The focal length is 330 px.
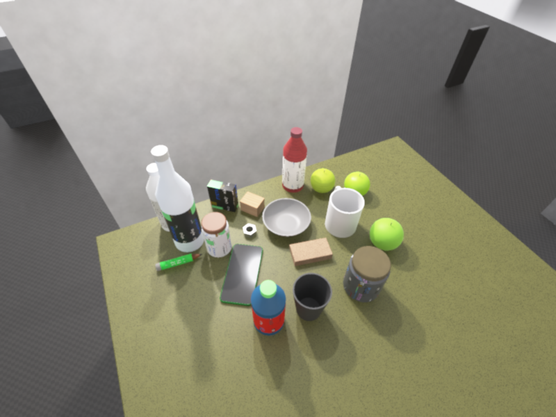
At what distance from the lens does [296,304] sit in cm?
68.0

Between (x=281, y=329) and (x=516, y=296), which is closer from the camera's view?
(x=281, y=329)

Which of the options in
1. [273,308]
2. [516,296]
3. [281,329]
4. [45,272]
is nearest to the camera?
[273,308]

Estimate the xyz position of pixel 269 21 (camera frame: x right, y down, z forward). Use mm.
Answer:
(-27, -585, 1018)

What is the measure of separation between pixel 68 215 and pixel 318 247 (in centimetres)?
192.3

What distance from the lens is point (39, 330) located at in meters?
1.614

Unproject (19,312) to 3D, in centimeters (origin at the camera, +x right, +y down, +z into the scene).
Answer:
(-132.9, 53.3, 167.2)

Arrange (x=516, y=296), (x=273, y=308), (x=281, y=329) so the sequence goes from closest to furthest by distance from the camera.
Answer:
(x=273, y=308), (x=281, y=329), (x=516, y=296)

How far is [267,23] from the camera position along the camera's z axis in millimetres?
1021

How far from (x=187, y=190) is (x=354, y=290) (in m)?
0.430

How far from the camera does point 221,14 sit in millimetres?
942

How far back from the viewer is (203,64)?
1.021 m

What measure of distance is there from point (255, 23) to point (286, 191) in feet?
1.730

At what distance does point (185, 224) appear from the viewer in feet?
2.466

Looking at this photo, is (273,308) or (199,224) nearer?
(273,308)

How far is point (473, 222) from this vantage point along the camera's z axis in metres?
0.908

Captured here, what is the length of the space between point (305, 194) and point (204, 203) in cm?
29.6

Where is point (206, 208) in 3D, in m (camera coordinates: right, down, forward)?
(-0.203, 0.001, 0.929)

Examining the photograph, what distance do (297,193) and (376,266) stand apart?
1.192 feet

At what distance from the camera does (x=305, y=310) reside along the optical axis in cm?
66.0

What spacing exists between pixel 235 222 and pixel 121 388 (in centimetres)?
45.1

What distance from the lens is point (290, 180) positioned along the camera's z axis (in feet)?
3.072
